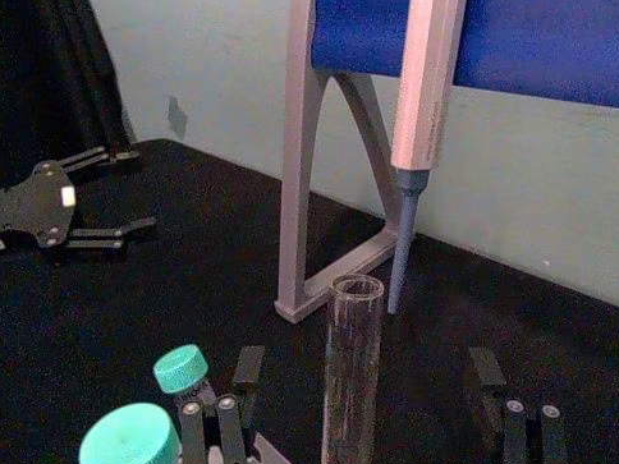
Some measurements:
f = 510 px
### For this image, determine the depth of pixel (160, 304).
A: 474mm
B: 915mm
A

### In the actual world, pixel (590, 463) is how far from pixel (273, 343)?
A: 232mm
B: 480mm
A

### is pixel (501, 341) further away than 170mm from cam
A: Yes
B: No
A

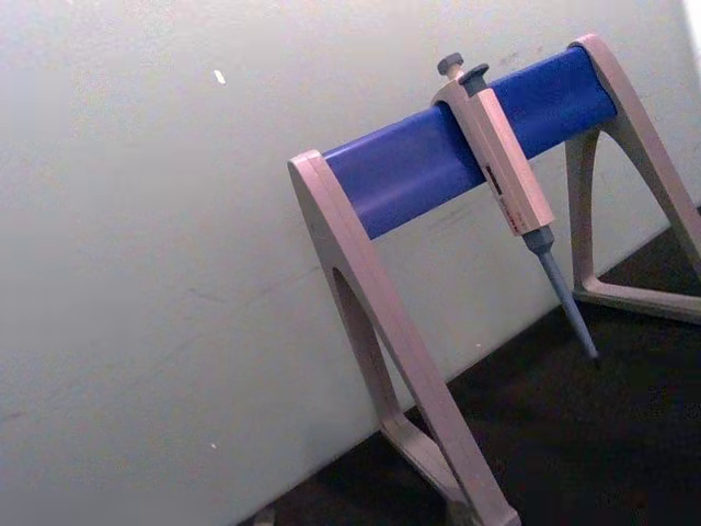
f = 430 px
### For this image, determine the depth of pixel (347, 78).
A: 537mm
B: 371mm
B

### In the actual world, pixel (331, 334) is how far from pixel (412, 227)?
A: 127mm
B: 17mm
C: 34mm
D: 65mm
A

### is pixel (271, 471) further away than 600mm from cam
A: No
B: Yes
A

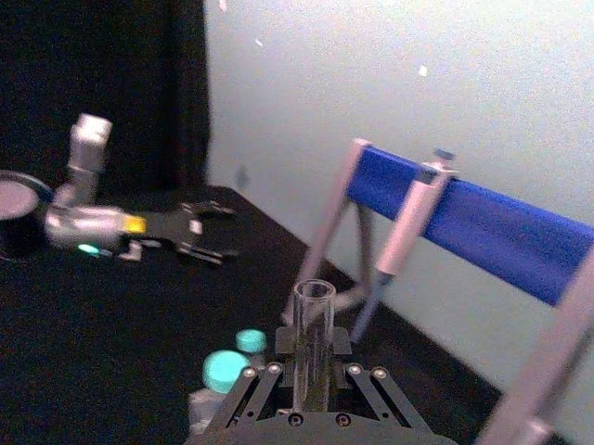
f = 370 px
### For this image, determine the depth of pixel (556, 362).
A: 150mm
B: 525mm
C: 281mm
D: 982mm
C

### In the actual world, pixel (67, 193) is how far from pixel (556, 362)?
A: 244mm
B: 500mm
B

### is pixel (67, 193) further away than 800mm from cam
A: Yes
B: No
B

